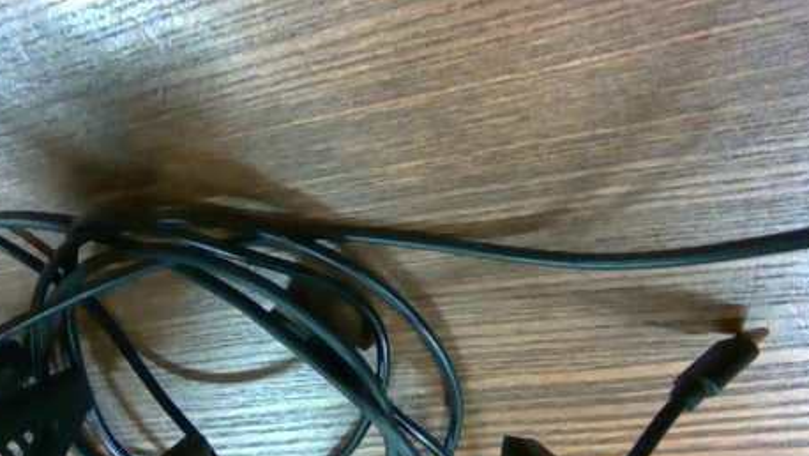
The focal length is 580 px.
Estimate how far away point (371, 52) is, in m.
0.122
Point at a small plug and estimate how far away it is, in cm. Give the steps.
Position in the image: (700, 382)
Edges: (682, 399), (759, 329)
Span in the image = √((759 − 682)² + (399 − 329)²) = 104 px
Physical span ≈ 2.4 cm
Distance = focal length × physical span / span in the image = 580 × 2.4 / 104 = 13.4 cm
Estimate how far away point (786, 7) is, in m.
0.103
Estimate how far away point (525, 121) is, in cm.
12.2
